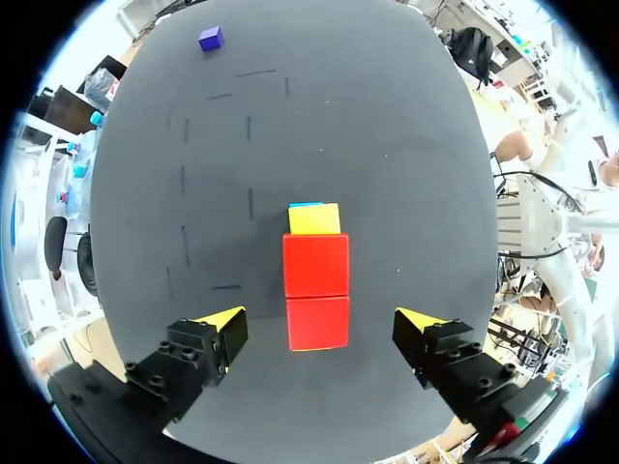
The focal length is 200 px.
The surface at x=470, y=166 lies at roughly 23.9 centimeters from the camera.
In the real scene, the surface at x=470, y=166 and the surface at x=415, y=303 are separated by 22.4 centimeters, point to point.
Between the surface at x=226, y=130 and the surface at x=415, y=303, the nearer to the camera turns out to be the surface at x=226, y=130.
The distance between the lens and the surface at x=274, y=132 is 20.3 centimeters.
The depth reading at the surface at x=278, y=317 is 21.0 centimeters.
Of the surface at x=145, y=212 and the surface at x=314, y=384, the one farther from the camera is the surface at x=314, y=384.
